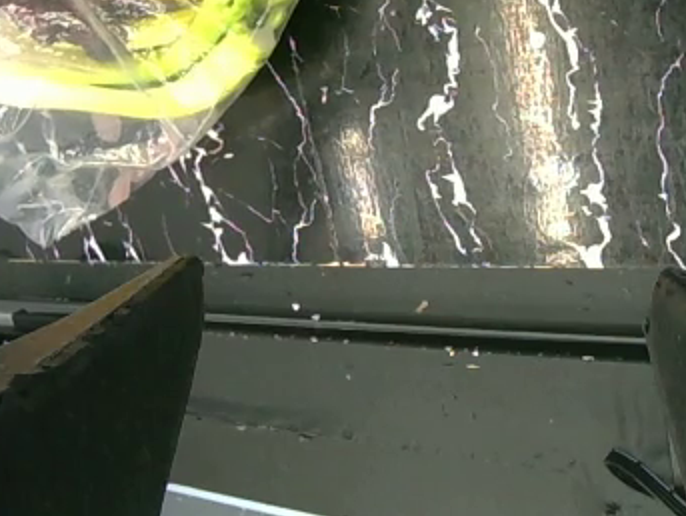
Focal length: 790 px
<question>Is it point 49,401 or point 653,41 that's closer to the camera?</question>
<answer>I'd say point 49,401.</answer>
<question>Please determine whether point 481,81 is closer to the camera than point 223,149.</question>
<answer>yes</answer>
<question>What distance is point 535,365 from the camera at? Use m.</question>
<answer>The depth is 0.37 m.</answer>
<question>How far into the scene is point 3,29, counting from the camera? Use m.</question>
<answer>It's 0.40 m away.</answer>
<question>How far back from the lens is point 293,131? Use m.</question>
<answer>That's 0.40 m.</answer>
